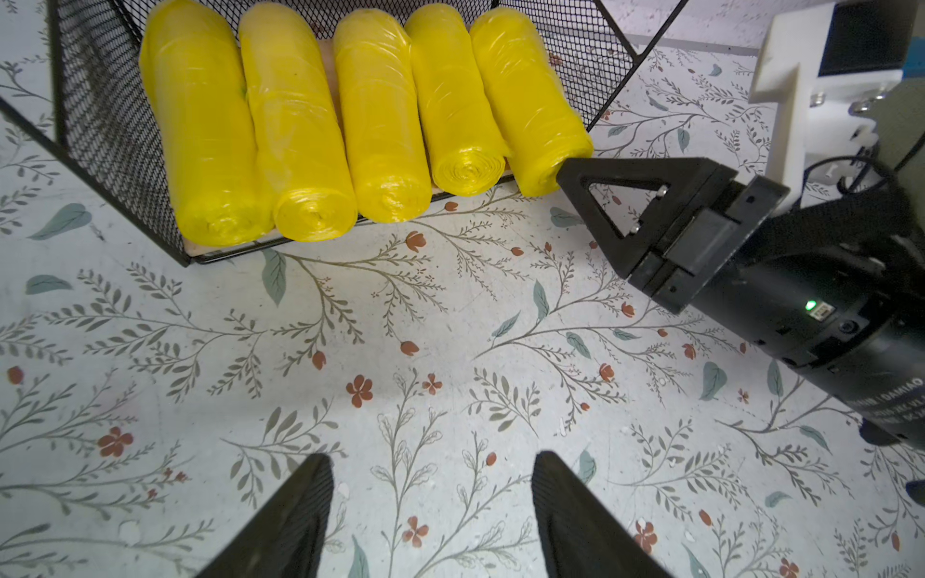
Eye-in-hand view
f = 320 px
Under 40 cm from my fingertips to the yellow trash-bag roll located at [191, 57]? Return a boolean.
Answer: true
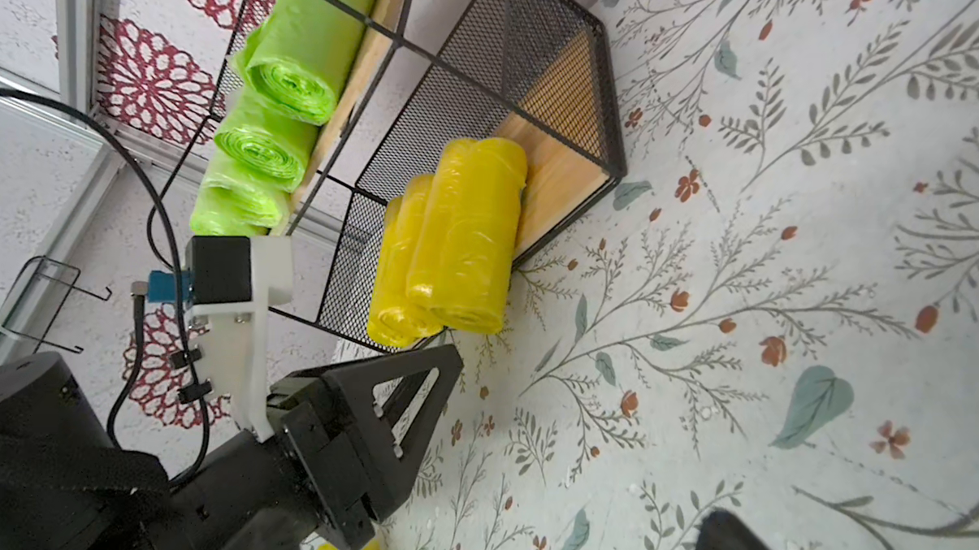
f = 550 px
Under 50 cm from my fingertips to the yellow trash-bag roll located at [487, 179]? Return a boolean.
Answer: true
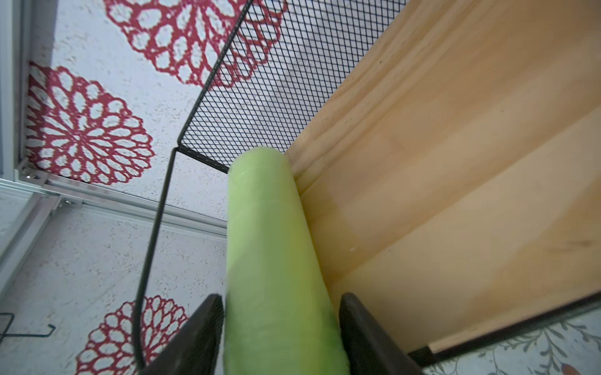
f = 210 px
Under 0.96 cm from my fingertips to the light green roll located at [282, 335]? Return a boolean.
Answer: false
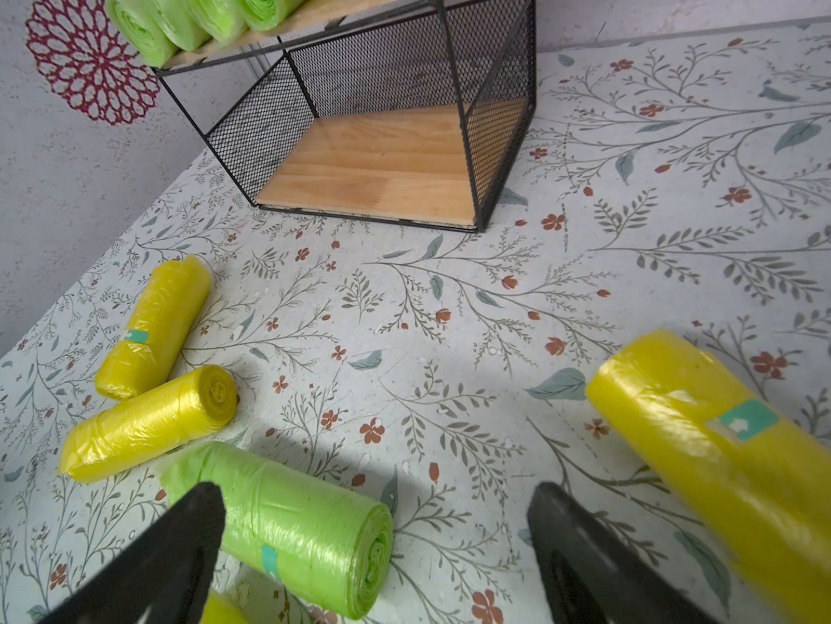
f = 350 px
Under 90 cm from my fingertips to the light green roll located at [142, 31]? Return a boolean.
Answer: true
